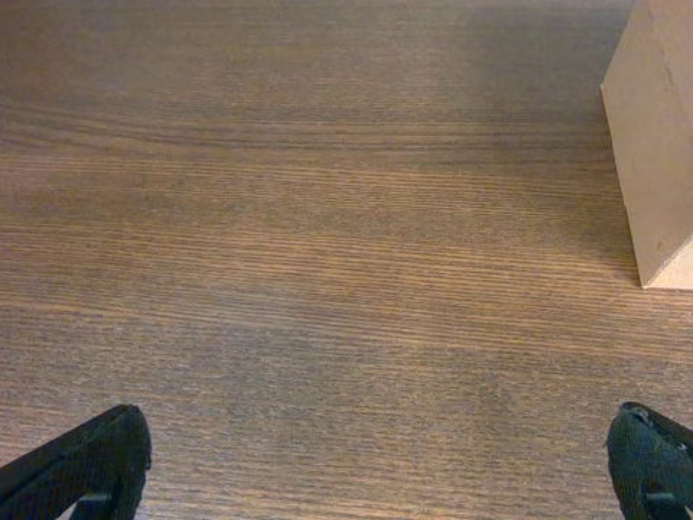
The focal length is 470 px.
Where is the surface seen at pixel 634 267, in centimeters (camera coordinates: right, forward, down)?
(13.1, 20.3, 0.4)

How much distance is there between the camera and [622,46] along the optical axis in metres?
0.230

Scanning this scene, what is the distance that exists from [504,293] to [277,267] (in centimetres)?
10.6

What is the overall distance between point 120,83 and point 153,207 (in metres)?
0.115

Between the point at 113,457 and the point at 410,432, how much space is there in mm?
120

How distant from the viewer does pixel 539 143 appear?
0.247 metres

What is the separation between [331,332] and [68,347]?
0.393 ft

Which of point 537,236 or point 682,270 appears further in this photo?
point 537,236

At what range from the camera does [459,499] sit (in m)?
0.168

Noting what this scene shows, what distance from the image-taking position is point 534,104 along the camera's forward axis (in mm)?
262

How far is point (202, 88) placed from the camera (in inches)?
11.97

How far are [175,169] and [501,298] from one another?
0.189 metres

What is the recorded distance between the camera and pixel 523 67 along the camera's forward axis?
280 millimetres

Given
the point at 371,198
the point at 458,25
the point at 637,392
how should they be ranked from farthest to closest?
1. the point at 458,25
2. the point at 371,198
3. the point at 637,392

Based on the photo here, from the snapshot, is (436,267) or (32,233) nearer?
(436,267)

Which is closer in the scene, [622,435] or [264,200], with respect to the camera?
[622,435]

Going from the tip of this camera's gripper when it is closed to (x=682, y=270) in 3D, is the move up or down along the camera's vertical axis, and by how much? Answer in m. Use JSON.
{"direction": "up", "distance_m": 0.030}

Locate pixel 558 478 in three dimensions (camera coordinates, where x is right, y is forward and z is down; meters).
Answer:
(0.078, 0.166, 0.081)

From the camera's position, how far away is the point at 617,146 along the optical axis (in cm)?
23.1

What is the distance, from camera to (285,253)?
0.232 metres

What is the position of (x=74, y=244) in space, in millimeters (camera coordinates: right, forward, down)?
(-139, 251, -8)

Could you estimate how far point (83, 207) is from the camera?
264 mm

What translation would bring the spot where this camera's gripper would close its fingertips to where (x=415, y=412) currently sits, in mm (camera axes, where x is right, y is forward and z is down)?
(21, 90, 27)

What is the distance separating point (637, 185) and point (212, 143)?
225 mm

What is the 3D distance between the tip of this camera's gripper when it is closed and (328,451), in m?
0.098

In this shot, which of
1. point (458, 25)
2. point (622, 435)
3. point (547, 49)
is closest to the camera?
point (622, 435)

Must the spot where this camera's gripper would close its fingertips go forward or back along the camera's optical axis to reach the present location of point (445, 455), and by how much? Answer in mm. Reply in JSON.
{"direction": "forward", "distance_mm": 81}
